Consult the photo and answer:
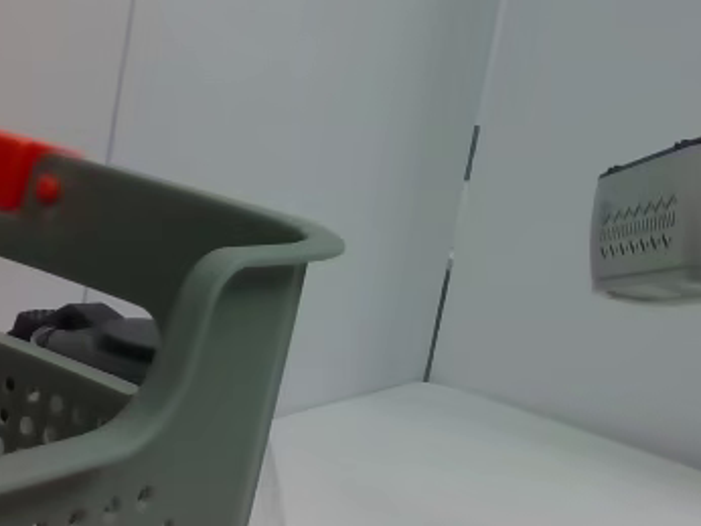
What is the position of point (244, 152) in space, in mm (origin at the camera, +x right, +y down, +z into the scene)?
(-61, -63, 708)

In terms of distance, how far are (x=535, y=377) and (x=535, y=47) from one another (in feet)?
0.821

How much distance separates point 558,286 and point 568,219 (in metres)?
0.051

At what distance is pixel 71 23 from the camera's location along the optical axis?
575 millimetres

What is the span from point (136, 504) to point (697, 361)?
68.2cm

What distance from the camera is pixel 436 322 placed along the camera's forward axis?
0.965 m

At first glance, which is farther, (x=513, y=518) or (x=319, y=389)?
(x=319, y=389)

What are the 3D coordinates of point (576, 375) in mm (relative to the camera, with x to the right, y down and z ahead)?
(169, 84, 919)

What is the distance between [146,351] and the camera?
0.446 metres

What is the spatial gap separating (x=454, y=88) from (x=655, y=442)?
11.71 inches

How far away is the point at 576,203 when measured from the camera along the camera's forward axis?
0.912 m

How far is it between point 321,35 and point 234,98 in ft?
0.286

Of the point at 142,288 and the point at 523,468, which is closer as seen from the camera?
the point at 142,288

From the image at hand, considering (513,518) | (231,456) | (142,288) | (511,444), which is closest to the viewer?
(231,456)

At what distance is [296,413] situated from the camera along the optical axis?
0.821 meters

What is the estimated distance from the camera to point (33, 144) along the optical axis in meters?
0.385

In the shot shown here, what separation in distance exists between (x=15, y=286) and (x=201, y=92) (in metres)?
0.147

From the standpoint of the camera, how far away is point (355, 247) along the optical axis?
0.836 meters

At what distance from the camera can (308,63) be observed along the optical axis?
741 millimetres

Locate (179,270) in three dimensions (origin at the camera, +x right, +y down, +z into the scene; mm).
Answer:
(-48, 2, 349)

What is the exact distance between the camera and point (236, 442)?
11.41 inches

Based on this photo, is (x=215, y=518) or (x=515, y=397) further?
(x=515, y=397)

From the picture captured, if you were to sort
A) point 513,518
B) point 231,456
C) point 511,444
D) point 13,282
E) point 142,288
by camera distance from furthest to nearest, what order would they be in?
1. point 511,444
2. point 513,518
3. point 13,282
4. point 142,288
5. point 231,456
